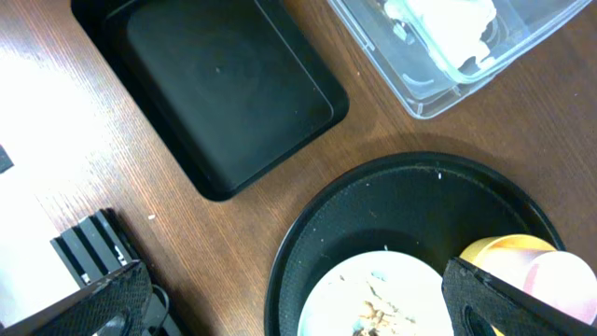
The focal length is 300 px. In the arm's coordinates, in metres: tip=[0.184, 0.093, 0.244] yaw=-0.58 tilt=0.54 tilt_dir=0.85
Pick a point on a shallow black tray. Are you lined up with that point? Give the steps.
Shallow black tray: pixel (417, 203)
Spot straight below the gripper: (279, 215)
Error right in the image ~ 0.165 m
Error up in the image ~ 0.014 m
Image right, in the arm's axes = (cos(yaw), sin(yaw)) = (cos(-0.58), sin(-0.58)) = (0.836, -0.548)
Image up, in the arm's axes = (-sin(yaw), cos(yaw)) = (0.548, 0.836)
Move = error right * image right + error up * image up = 0.165 * (0.836, -0.548) + 0.014 * (0.548, 0.836) = (0.146, -0.079) m
New position = tip + move = (0.184, 0.093) + (0.146, -0.079) = (0.330, 0.014) m
Length of the move = sqrt(0.146**2 + (-0.079)**2) = 0.166 m
Lined up (within 0.02 m)? 0.166 >= 0.02, so no
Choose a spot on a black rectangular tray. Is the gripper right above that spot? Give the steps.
Black rectangular tray: pixel (235, 89)
Spot straight below the gripper: (279, 215)
Error right in the image ~ -0.055 m
Error up in the image ~ 0.147 m
Image right, in the arm's axes = (cos(yaw), sin(yaw)) = (cos(-0.58), sin(-0.58)) = (0.836, -0.548)
Image up, in the arm's axes = (-sin(yaw), cos(yaw)) = (0.548, 0.836)
Move = error right * image right + error up * image up = -0.055 * (0.836, -0.548) + 0.147 * (0.548, 0.836) = (0.035, 0.153) m
New position = tip + move = (0.184, 0.093) + (0.035, 0.153) = (0.219, 0.246) m
Length of the move = sqrt(0.035**2 + 0.153**2) = 0.157 m
Lined up (within 0.02 m)? 0.157 >= 0.02, so no
